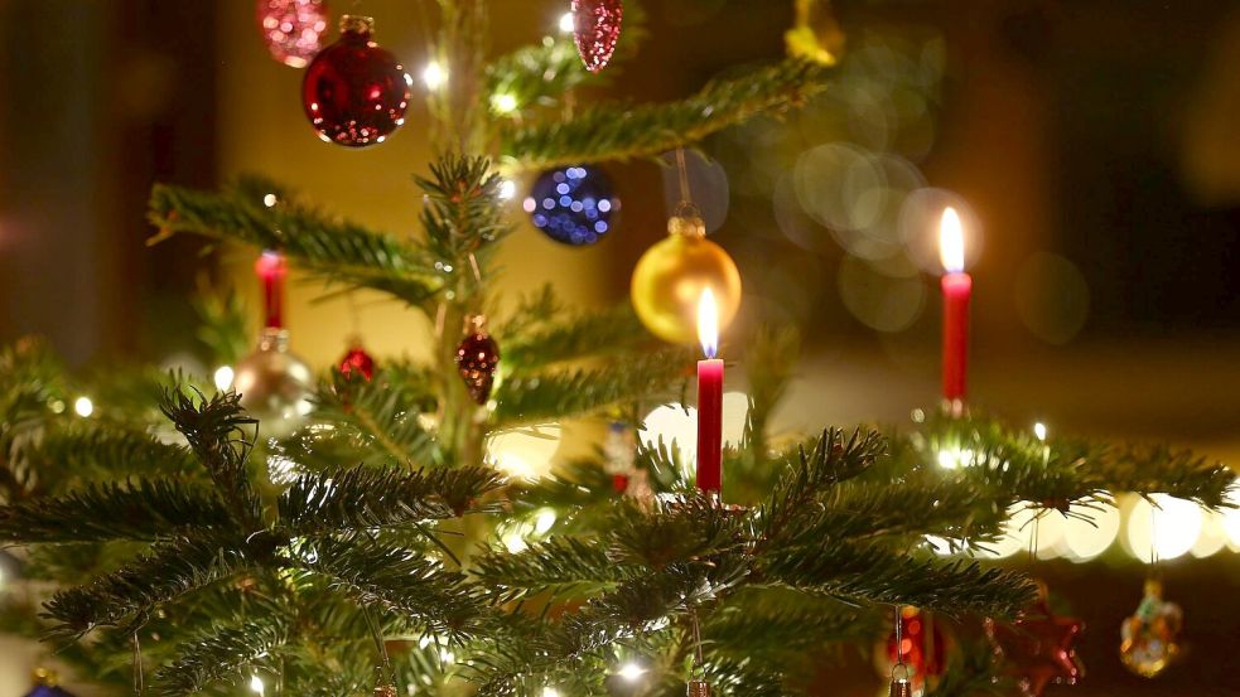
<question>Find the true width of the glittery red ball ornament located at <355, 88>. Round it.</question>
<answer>2 inches</answer>
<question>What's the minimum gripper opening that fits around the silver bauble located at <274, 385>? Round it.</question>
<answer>2 inches</answer>
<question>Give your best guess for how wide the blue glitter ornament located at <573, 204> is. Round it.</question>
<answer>2 inches</answer>
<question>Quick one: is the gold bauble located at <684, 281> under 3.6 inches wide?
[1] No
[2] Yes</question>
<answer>2</answer>
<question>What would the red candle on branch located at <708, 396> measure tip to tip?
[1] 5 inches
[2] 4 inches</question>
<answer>2</answer>
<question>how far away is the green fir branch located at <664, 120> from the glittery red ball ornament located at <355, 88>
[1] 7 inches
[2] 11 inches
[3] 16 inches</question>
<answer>1</answer>
